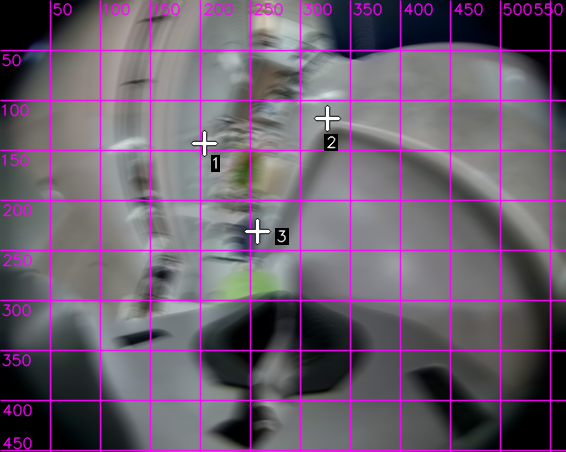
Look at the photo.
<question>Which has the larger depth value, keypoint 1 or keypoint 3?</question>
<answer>Keypoint 1.</answer>
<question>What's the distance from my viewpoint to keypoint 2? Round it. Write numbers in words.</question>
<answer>Eighteen centimetres.</answer>
